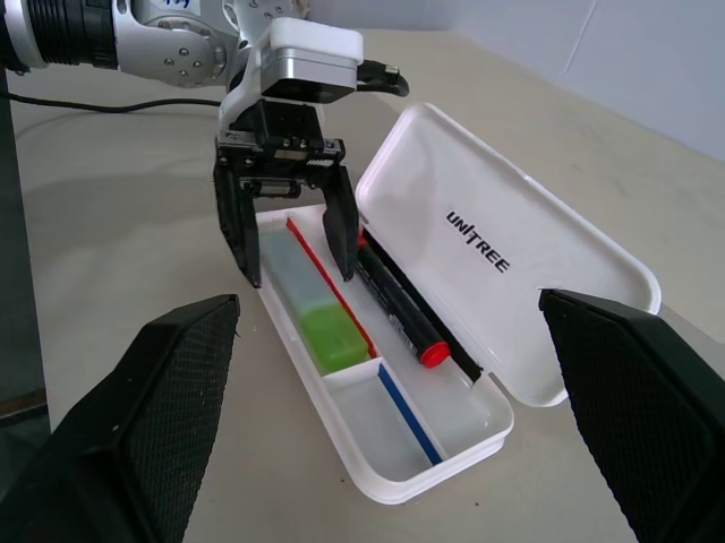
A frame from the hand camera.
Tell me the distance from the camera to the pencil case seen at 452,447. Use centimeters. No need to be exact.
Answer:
22 centimeters
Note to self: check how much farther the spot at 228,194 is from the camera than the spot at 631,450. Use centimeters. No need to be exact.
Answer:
18 centimeters
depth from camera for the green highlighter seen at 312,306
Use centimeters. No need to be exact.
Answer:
27 centimeters
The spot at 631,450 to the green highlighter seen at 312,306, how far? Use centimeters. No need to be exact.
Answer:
21 centimeters
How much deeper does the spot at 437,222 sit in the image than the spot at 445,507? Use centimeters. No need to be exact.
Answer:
9 centimeters
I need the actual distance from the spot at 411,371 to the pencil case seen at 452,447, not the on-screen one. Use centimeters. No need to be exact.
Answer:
5 centimeters
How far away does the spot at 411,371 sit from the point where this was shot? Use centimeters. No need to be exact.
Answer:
25 centimeters
